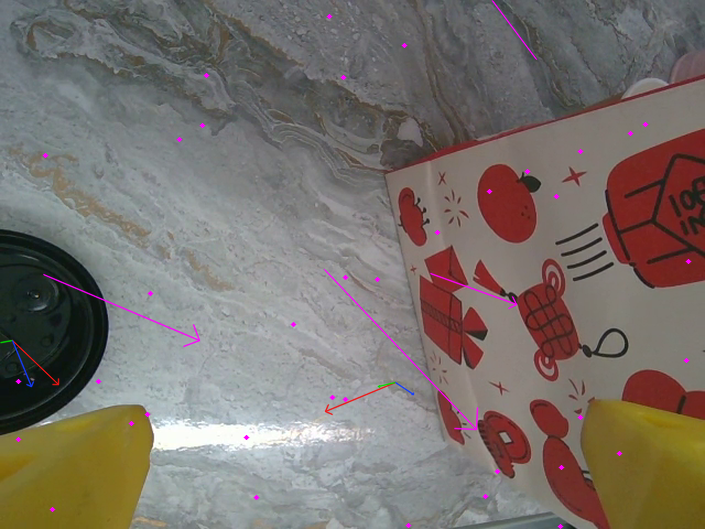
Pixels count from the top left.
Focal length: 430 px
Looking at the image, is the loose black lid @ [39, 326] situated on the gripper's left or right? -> Should be left.
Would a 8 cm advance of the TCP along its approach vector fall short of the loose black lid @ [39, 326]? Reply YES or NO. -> YES
